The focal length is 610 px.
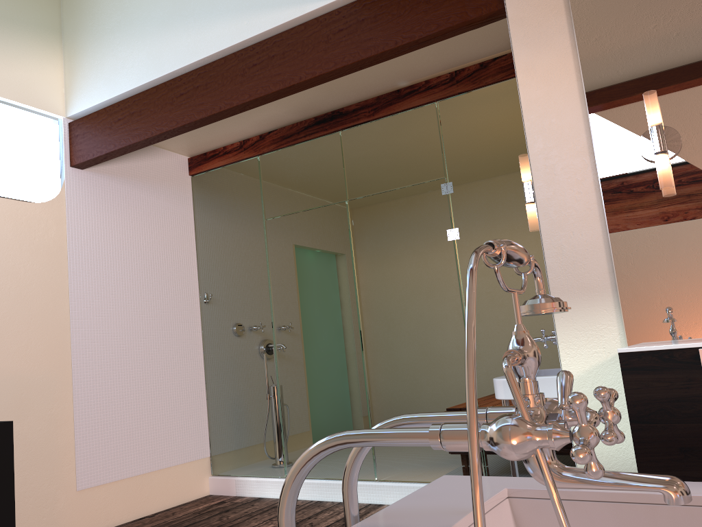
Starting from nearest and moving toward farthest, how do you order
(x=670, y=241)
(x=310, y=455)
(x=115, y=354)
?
(x=310, y=455), (x=670, y=241), (x=115, y=354)

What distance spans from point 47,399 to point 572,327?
111 inches

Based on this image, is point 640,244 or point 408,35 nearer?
point 640,244

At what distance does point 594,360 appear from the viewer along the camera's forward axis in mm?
2123

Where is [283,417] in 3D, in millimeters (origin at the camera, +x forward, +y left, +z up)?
(4090, 455, -873)

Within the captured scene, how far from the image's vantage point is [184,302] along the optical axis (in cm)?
440

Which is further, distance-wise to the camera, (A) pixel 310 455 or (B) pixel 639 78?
(B) pixel 639 78

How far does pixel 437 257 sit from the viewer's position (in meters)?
3.57

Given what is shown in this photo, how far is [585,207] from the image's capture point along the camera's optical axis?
217cm

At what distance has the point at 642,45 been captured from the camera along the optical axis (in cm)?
212

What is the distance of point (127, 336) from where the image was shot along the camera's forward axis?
3.93 m

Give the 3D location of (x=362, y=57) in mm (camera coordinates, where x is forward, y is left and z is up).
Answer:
(2750, -51, 1042)

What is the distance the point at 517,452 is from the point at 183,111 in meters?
3.11

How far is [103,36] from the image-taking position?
12.2ft

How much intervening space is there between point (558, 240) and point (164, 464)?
3036mm

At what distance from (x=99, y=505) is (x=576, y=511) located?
3371 millimetres

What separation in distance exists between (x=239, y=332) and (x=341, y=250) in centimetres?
100

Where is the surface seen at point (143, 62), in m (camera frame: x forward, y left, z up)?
(3.49, 1.19, 1.29)

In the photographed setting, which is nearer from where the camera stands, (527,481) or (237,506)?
(527,481)

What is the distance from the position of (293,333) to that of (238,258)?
0.73 meters

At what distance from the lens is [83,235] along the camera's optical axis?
377cm

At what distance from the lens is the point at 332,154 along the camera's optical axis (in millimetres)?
4027

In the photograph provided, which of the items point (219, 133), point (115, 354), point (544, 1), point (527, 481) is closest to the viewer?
point (527, 481)
